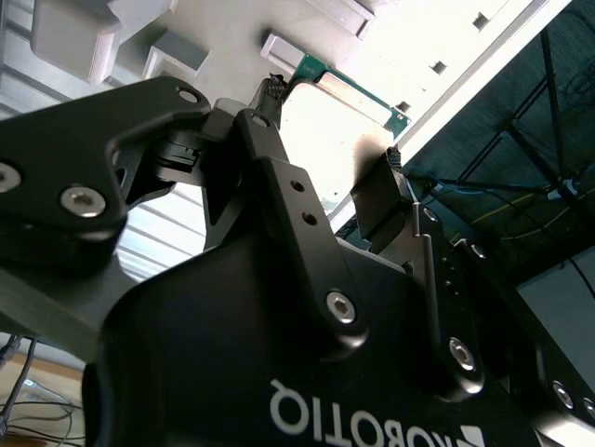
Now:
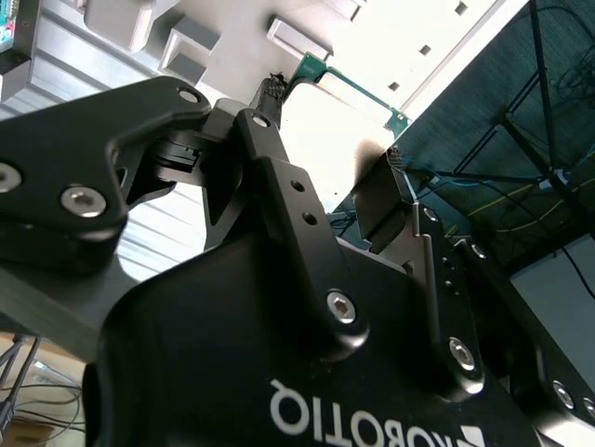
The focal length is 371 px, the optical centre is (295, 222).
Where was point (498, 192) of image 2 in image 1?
[502, 200]
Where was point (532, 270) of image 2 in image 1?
[538, 281]
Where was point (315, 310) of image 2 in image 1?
on the gripper
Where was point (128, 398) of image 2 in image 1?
on the gripper
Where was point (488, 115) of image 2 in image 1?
[493, 121]
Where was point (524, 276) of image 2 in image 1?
[531, 286]
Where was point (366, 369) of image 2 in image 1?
on the gripper
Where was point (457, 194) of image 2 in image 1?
[461, 202]
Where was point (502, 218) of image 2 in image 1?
[506, 226]
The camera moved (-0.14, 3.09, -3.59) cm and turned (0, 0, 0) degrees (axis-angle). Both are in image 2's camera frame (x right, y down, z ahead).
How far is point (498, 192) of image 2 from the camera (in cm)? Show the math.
Same point in image 1: (502, 200)
Lens distortion: small
With the camera's turn undone = (502, 200) rotated by (0, 0, 0) degrees = (502, 200)
Shift in y = 200 - 192 = 8 px, too small to triangulate
Estimated depth: about 141.0 cm
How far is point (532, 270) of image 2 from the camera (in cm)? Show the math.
Same point in image 1: (538, 281)
Lens distortion: small
With the camera's turn undone = (538, 281) rotated by (0, 0, 0) degrees = (538, 281)
Shift in y = 281 - 270 = 11 px
Pixels from centre = 281 - 222 = 59 px
Depth = (focal length * move down - pixels from centre * move ahead) / shift = (371 * 3.09 - 59 * (-3.59)) / 11 = (1146.39 - (-211.81)) / 11 = 1358.2 / 11 = 123.5 cm
